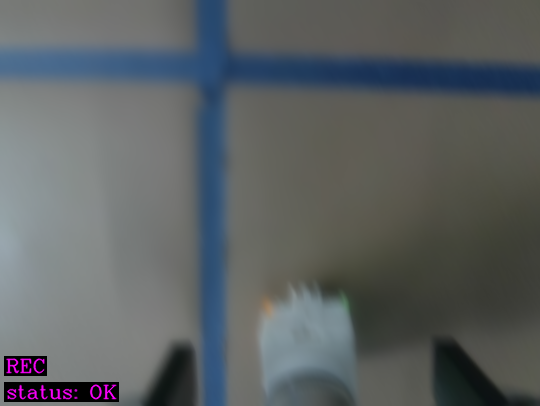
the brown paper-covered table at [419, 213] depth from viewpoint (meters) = 0.153
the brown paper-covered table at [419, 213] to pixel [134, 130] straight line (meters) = 0.109
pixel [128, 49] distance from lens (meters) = 0.145
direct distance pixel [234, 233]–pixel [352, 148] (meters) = 0.055
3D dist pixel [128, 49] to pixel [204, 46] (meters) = 0.026
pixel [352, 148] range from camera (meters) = 0.149
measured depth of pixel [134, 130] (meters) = 0.153
